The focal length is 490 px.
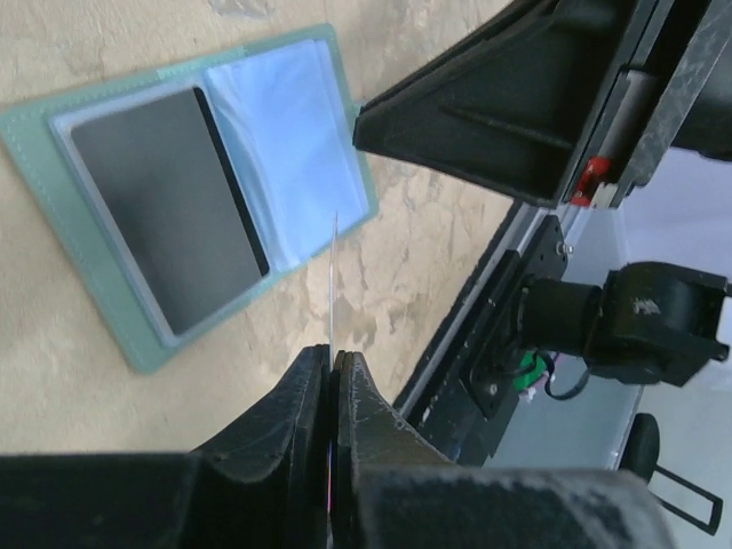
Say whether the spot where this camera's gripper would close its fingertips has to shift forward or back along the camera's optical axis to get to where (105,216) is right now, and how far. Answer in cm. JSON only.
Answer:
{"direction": "forward", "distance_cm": 2.6}

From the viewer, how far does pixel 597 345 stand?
38.0 centimetres

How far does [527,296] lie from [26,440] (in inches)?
14.46

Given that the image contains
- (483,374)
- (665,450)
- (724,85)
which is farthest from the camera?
(665,450)

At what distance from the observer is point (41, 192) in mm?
162

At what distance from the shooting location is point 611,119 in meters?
0.162

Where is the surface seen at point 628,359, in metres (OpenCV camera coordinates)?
(0.190, 0.062, 0.357)

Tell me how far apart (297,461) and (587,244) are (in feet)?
1.914

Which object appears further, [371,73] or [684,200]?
[684,200]

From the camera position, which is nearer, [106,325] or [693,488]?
[106,325]

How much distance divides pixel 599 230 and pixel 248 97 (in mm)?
527

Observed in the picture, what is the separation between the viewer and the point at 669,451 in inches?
89.51

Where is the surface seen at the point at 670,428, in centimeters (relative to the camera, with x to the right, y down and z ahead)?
(145.1, 73.3, 234.4)

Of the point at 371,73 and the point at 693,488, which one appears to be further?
the point at 693,488

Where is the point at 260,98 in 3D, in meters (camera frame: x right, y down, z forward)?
(-0.047, -0.078, 0.218)

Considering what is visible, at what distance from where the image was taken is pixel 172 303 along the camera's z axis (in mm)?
194

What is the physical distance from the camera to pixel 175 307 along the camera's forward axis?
196mm

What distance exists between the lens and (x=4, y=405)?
16.3cm

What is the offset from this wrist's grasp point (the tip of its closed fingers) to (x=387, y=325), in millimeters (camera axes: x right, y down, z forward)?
(23, 8, 172)

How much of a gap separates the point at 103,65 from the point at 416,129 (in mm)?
117

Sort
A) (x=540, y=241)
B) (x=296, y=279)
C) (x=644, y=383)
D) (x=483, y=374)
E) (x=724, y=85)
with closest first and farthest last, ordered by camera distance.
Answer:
(x=724, y=85), (x=296, y=279), (x=644, y=383), (x=483, y=374), (x=540, y=241)

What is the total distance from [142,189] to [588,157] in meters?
0.160

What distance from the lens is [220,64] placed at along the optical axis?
20.8cm

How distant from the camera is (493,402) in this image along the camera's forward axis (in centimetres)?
42.2

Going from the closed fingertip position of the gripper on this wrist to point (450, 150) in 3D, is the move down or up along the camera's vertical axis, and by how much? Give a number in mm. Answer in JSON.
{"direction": "up", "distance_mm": 74}

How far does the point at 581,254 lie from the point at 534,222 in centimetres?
14.1

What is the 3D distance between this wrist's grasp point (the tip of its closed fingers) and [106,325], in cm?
9.7
